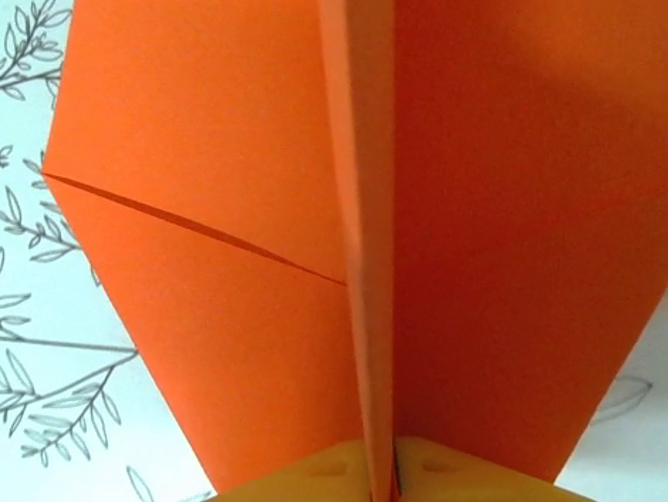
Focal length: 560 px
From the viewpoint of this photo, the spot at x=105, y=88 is 8.8 cm away.
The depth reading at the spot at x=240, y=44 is 8.6 cm.
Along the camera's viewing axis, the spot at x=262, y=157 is 8.7 cm out.
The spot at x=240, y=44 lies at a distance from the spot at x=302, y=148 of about 1.8 cm.
